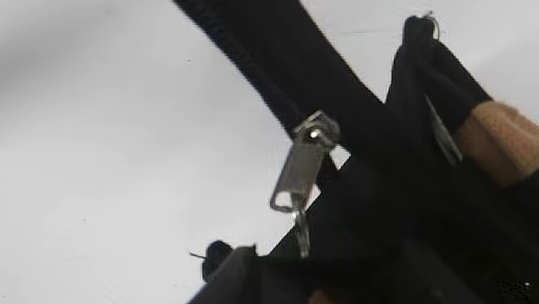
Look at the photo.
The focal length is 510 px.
**Question:** Where does the bag @ (458, 295) sit, left or right, with respect to the gripper?
**Answer:** Looks like right.

